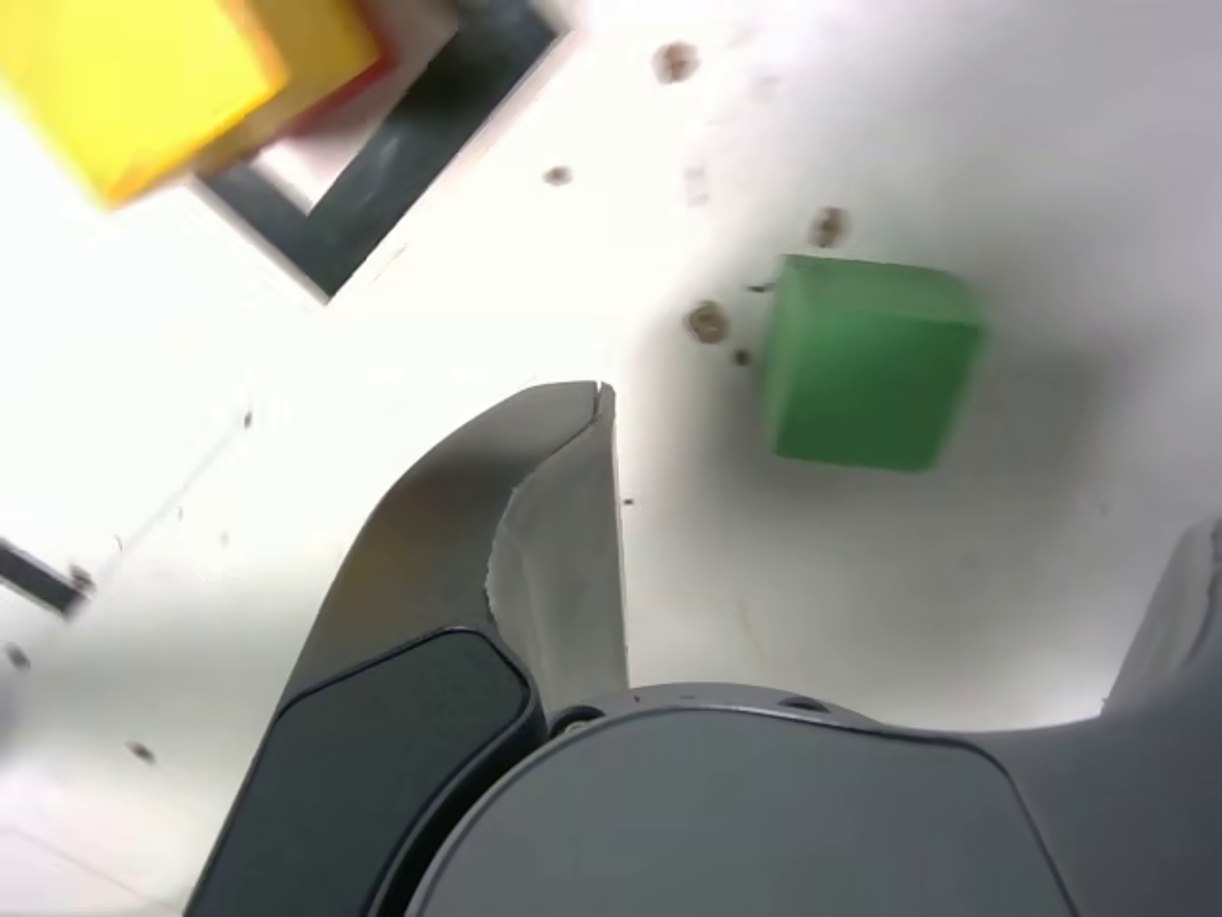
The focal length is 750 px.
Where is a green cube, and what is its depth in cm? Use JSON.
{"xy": [867, 360], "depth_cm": 16.8}
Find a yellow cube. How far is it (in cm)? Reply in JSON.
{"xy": [153, 75], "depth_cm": 10.8}
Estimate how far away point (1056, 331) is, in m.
0.200
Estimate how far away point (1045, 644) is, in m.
0.258
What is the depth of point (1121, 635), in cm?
25.3
